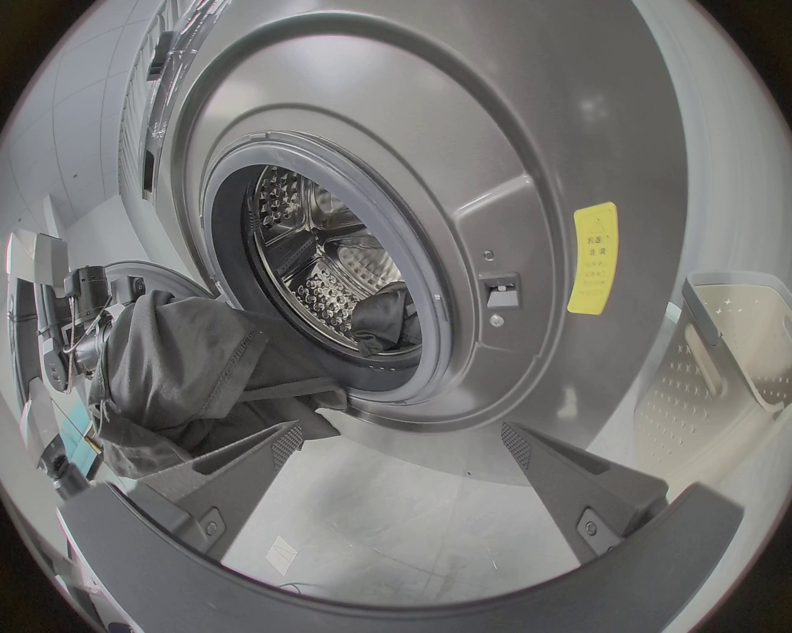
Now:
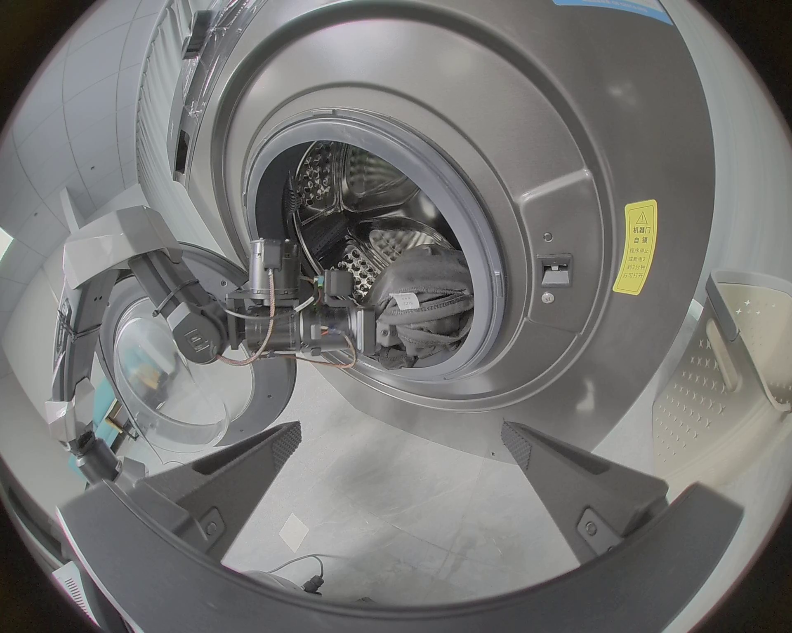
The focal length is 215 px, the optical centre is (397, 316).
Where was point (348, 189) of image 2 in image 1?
[317, 207]
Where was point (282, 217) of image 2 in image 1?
[242, 238]
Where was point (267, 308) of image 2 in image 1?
moved
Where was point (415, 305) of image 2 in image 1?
moved
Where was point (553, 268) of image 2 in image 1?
[500, 289]
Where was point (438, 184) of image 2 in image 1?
[367, 205]
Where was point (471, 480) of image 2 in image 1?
[449, 500]
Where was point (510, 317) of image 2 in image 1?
[461, 341]
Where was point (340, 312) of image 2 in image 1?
moved
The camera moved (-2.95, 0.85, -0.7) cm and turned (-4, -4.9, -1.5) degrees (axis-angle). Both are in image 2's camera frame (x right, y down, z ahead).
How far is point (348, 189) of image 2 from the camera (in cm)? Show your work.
Match in image 1: (317, 207)
Lens distortion: too large to triangulate
Depth ≈ 47.8 cm
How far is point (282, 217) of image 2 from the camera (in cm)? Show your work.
Match in image 1: (242, 238)
Lens distortion: too large to triangulate
Depth ≈ 26.2 cm
